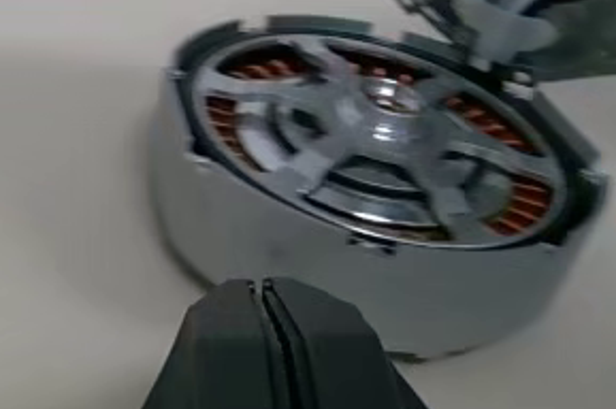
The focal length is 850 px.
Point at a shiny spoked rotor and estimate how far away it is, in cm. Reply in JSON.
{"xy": [359, 131], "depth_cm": 16.4}
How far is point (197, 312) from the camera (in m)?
0.08
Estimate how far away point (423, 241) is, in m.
0.14
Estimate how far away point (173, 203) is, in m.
0.16
